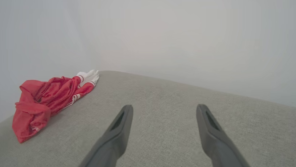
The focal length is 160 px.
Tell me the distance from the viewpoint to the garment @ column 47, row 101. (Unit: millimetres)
roughly 396 millimetres
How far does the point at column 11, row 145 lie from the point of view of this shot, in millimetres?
roughly 368 millimetres
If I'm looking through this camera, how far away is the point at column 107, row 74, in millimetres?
roughly 584 millimetres
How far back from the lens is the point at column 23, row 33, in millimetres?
roughly 767 millimetres
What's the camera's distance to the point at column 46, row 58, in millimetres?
roughly 860 millimetres
